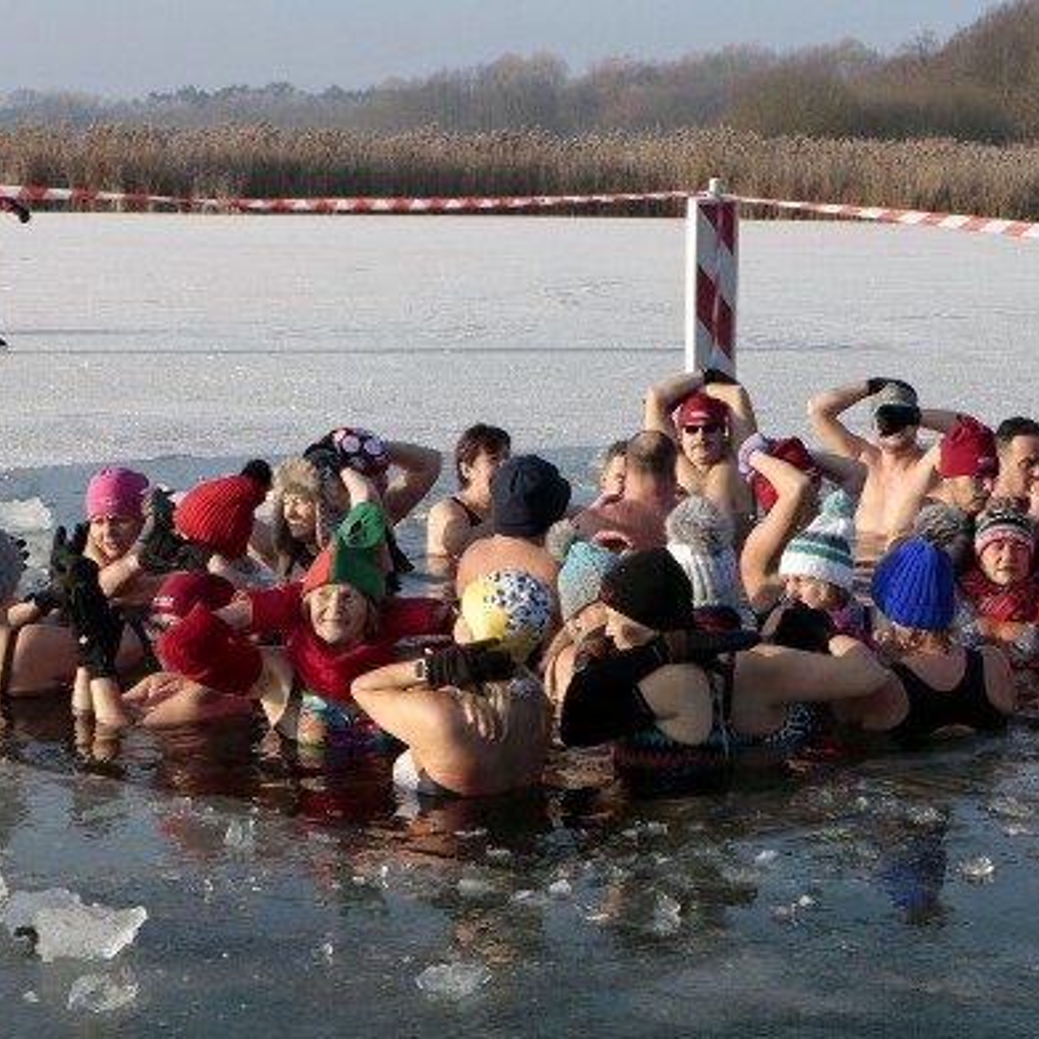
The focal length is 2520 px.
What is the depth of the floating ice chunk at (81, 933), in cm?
444.5
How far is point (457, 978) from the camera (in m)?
4.27
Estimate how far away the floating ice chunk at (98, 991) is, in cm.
416.4
